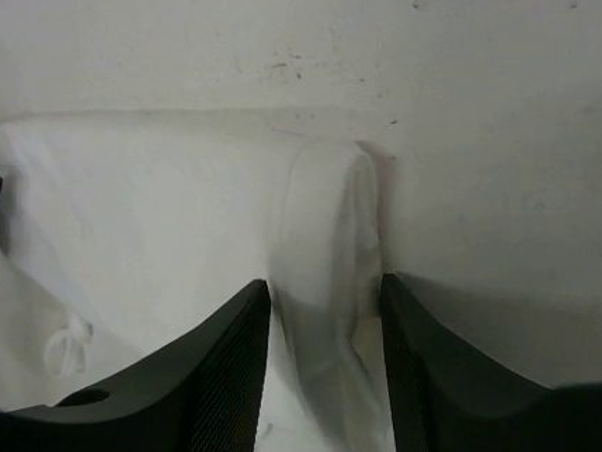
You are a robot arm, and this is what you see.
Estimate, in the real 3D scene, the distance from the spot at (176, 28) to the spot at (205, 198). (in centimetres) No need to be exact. 6 centimeters
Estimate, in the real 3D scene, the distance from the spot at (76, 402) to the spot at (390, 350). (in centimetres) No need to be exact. 7 centimeters
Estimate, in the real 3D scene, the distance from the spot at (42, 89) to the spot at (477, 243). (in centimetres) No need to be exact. 28 centimeters
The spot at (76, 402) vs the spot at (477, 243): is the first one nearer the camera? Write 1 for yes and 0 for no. 1
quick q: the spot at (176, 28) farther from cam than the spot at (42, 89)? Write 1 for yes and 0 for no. 0
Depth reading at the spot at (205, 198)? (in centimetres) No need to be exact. 20 centimeters
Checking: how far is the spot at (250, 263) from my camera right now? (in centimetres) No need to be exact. 18 centimeters
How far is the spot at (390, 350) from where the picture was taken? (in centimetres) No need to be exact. 12 centimeters
